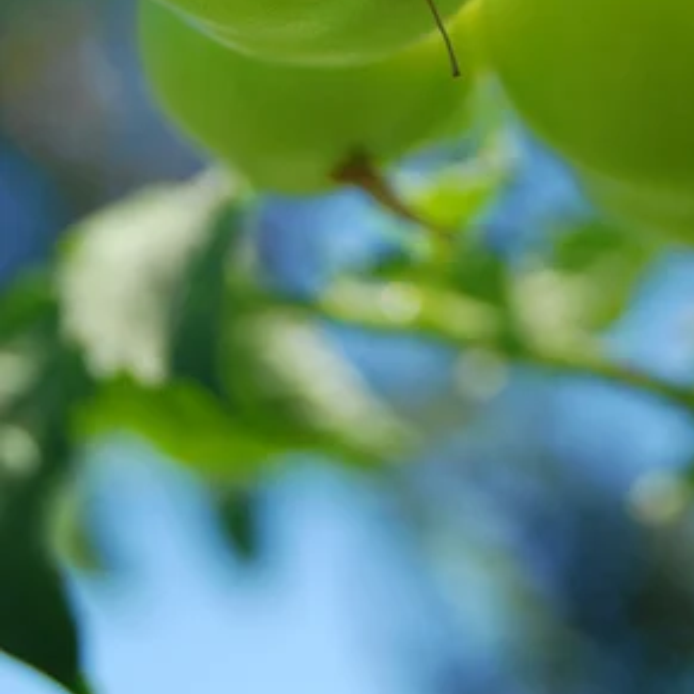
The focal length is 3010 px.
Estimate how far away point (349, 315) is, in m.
0.458
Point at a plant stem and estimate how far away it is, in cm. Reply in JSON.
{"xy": [525, 351], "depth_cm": 45.1}
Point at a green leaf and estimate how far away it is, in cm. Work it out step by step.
Position in the image: (256, 409)
Edge pixels: (82, 413), (385, 404)
Apparent size = sqrt((385 - 82)^2 + (413 - 404)^2) = 303 px
Physical size: about 4.7 cm
Depth = focal length * physical size / apparent size = 3010 * 4.7 / 303 = 46.7 cm
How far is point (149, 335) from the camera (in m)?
0.415
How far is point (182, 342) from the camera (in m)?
0.407
